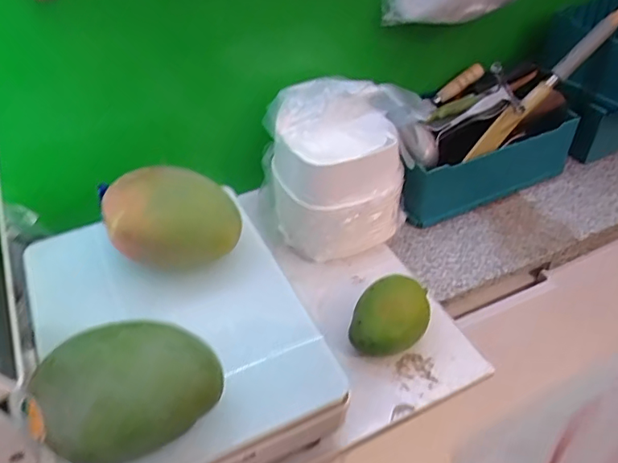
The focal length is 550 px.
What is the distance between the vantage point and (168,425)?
41.6 cm

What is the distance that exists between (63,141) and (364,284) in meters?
0.728

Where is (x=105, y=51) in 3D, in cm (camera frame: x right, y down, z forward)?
(-37.6, -33.2, 100.9)

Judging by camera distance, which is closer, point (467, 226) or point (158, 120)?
point (467, 226)

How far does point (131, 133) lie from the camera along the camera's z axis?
1.148m

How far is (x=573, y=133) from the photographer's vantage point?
0.906 meters

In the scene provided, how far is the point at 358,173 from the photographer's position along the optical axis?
69.3cm

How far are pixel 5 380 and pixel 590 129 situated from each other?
93.6 cm

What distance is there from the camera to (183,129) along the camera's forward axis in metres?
1.147

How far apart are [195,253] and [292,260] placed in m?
0.201

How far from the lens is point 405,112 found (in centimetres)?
73.6

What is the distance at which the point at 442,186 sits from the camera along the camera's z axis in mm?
823

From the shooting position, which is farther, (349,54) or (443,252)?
(349,54)

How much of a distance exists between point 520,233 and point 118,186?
588mm

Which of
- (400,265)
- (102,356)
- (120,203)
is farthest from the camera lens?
(400,265)

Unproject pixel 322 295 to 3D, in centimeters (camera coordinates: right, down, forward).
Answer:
(1.7, 8.4, 72.1)

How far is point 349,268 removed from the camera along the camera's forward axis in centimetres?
76.6

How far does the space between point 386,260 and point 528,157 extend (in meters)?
0.296

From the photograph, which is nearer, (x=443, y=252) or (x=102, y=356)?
(x=102, y=356)

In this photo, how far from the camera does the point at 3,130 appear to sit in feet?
3.478

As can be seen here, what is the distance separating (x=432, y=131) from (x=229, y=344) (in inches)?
18.87

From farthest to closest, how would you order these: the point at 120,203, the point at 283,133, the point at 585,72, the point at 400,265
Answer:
1. the point at 585,72
2. the point at 400,265
3. the point at 283,133
4. the point at 120,203

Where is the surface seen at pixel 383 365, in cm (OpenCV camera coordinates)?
(8.9, 16.1, 65.6)
